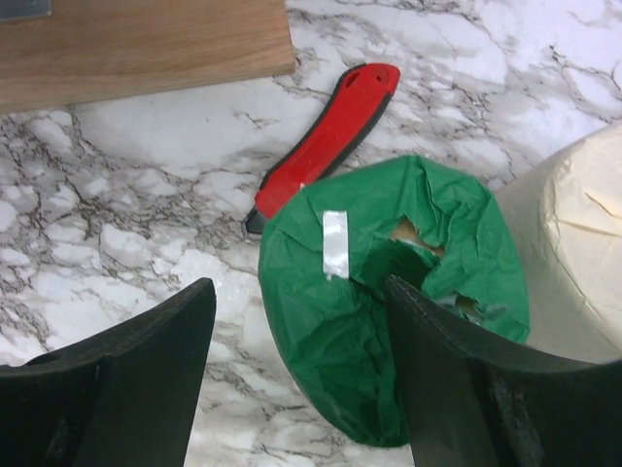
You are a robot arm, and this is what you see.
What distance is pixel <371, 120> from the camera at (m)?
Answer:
0.270 m
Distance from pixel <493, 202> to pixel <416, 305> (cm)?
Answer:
7.2 cm
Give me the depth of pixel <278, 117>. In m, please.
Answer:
0.285 m
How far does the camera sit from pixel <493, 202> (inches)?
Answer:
6.1 in
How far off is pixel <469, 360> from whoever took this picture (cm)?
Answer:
6.9 cm
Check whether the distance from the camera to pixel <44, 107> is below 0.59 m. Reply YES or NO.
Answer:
YES
